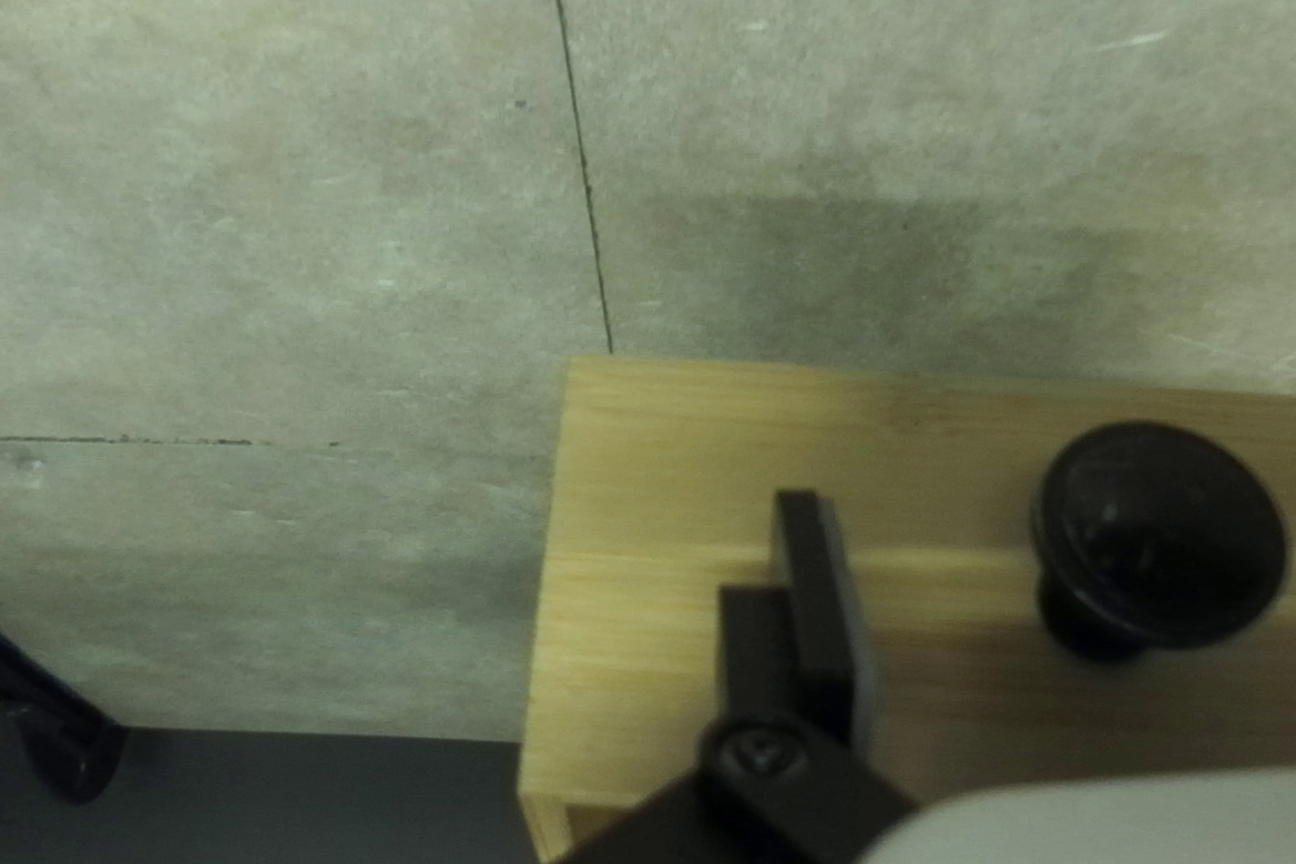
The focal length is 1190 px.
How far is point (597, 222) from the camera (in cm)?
28.6
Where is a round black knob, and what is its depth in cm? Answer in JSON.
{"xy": [1159, 534], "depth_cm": 16.3}
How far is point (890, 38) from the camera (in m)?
0.235
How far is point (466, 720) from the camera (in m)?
0.619
